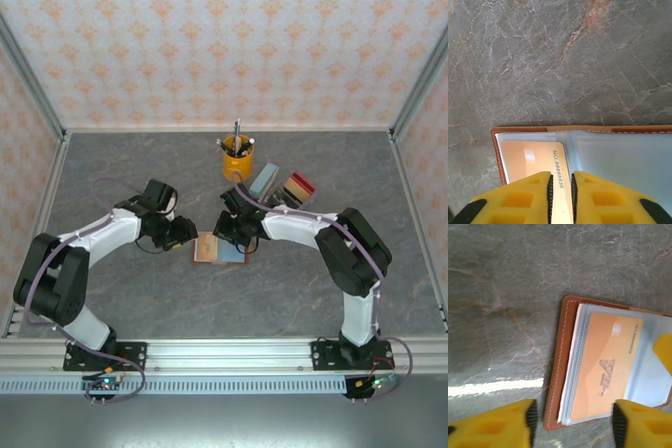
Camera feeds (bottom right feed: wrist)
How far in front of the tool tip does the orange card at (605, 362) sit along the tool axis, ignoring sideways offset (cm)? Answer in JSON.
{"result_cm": 5.6}
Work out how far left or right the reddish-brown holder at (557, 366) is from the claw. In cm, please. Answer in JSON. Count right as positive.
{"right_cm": -1.2}
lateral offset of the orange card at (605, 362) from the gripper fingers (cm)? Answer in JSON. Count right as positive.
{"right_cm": 2.4}
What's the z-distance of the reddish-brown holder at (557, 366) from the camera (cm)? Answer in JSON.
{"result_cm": 13.2}
